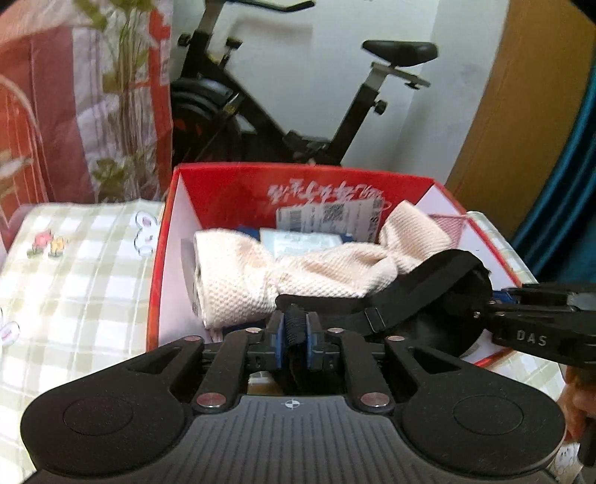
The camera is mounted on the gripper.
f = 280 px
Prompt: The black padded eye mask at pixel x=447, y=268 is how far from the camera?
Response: Roughly 18.4 cm.

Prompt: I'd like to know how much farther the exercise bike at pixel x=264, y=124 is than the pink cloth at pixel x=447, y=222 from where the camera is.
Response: Roughly 60.3 cm.

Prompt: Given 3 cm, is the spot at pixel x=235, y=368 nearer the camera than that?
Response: No.

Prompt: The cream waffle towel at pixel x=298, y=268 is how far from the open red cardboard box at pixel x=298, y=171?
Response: Roughly 10.3 cm.

